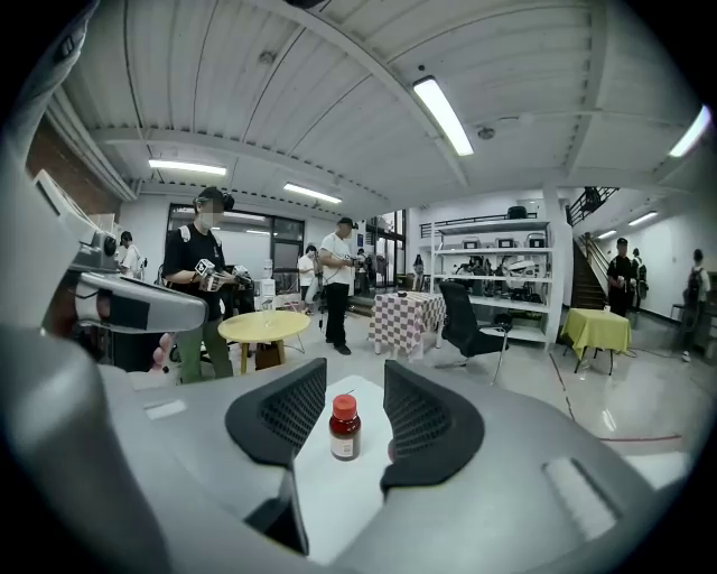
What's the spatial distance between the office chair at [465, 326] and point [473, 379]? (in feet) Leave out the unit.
2.2
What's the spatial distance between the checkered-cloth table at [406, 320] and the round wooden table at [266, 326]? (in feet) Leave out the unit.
4.4
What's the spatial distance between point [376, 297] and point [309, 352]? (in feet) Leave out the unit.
3.7
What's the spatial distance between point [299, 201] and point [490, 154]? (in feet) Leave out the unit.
13.9
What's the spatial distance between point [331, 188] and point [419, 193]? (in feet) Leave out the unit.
6.6
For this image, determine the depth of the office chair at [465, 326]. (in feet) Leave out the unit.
4.2
